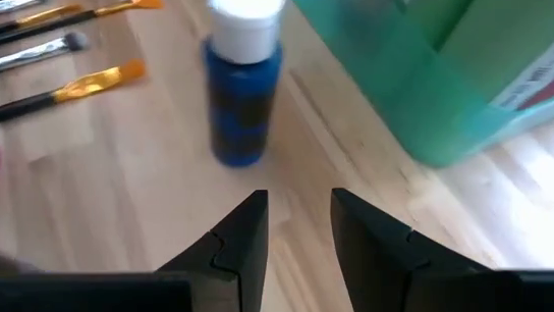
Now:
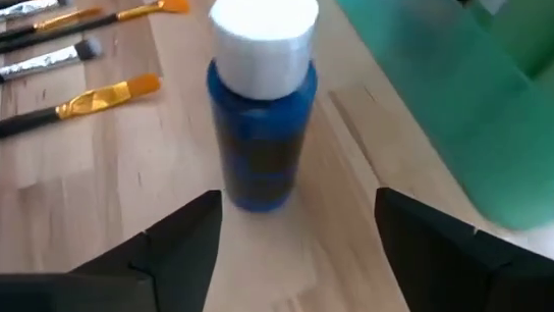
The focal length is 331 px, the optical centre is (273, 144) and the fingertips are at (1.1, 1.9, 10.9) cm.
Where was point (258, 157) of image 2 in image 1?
[241, 112]
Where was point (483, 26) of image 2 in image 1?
[401, 11]
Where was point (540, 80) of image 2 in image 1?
[442, 50]
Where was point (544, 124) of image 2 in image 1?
[446, 81]
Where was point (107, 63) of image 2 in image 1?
[94, 53]
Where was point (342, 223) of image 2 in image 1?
[307, 172]
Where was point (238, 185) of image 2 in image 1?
[223, 142]
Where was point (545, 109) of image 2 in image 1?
[445, 70]
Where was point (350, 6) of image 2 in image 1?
out of view
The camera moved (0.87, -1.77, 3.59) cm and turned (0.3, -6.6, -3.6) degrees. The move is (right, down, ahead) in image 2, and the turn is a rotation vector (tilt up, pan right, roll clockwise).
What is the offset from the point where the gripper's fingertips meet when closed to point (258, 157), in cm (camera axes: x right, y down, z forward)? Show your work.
In image 1: (241, 112)
Lens distortion: small
Without the rotation = (241, 112) rotated by (-0.3, 6.6, 3.6) degrees = (281, 113)
Shift in y = 113 − 157 = -44 px
Pixels from centre = 113 − 144 = -31 px
Depth = (focal length × move down − pixels from centre × move ahead) ÷ shift = (331 × (-1.77) − (-31) × 3.59) ÷ (-44) = (-585.87 − (-111.29)) ÷ (-44) = -474.58 ÷ (-44) = 10.8 cm
Right of the camera = (x − centre x) × depth ÷ focal length = (258 − 273) × 10.8 ÷ 331 = -0.5 cm
Down from the camera = (y − centre y) × depth ÷ focal length = (157 − 144) × 10.8 ÷ 331 = 0.4 cm
From the fingertips = (right, down, depth) − fingertips = (-0.5, 0.4, 10.8) − (1.1, 1.9, 10.9) = (-1.6, -1.5, -0.1) cm
Would the fingertips close on that exact spot? maybe
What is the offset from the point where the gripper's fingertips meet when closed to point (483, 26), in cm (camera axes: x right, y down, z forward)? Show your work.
In image 1: (401, 11)
Lens distortion: small
Without the rotation = (401, 11) rotated by (-0.3, 6.6, 3.6) degrees = (455, 16)
Shift in x = 455 − 483 = -28 px
Pixels from centre = 455 − 273 = 182 px
Depth = (focal length × move right − pixels from centre × move ahead) ÷ shift = (331 × 0.87 − 182 × 3.59) ÷ (-28) = (287.97 − 653.38) ÷ (-28) = -365.41 ÷ (-28) = 13.1 cm
Right of the camera = (x − centre x) × depth ÷ focal length = (483 − 273) × 13.1 ÷ 331 = 8.3 cm
Down from the camera = (y − centre y) × depth ÷ focal length = (26 − 144) × 13.1 ÷ 331 = -4.7 cm
From the fingertips = (right, down, depth) − fingertips = (8.3, -4.7, 13.1) − (1.1, 1.9, 10.9) = (7.2, -6.6, 2.2) cm
Would the fingertips close on that exact spot? no
